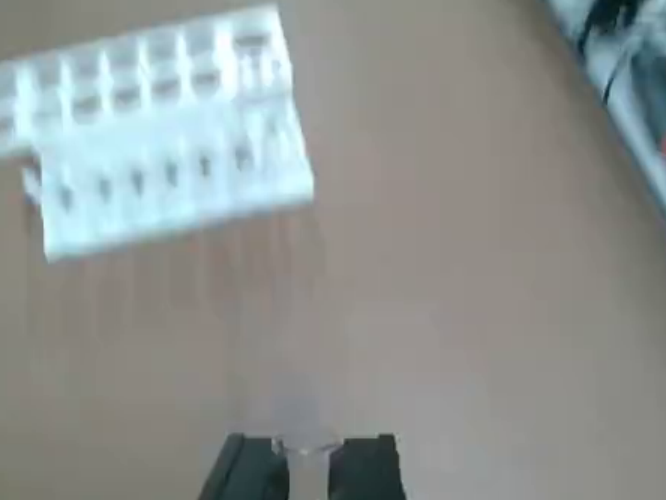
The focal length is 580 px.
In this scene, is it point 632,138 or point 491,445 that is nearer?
point 491,445

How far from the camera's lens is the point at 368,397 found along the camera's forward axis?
39.1 centimetres

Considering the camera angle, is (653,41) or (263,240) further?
(653,41)

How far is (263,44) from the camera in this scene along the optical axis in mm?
421

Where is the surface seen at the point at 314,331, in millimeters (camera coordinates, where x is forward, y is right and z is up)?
(417, -13, -59)

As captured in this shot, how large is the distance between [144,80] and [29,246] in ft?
0.563

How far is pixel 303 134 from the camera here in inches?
19.71

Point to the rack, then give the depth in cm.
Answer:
(149, 128), 43.8 cm

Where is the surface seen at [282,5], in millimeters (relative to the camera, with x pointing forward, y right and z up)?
(579, -49, 238)

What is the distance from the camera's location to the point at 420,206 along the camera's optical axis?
0.458 m

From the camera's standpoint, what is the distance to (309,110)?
513mm

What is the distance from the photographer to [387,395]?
1.279ft

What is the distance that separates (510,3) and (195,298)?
0.400m

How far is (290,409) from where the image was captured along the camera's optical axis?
391 mm

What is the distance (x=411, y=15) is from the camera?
1.833 ft

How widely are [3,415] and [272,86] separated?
0.297 meters

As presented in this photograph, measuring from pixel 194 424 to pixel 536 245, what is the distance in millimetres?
280
